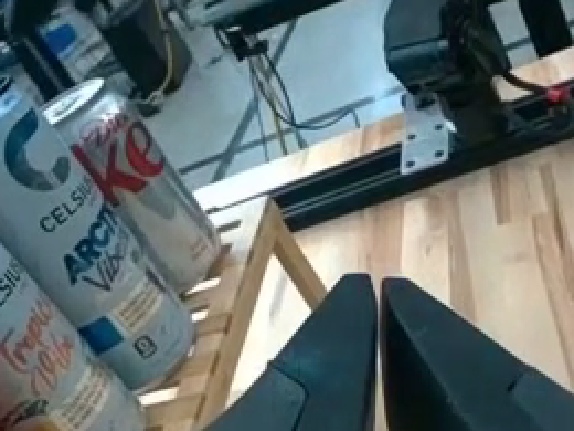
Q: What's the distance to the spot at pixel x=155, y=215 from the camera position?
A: 38.8 centimetres
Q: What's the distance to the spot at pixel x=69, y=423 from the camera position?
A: 29.8 centimetres
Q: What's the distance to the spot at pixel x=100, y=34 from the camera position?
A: 436.3 centimetres
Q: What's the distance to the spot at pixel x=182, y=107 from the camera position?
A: 412.9 centimetres
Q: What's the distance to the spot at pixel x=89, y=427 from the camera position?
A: 30.4 centimetres
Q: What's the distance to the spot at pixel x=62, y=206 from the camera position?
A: 31.4 centimetres
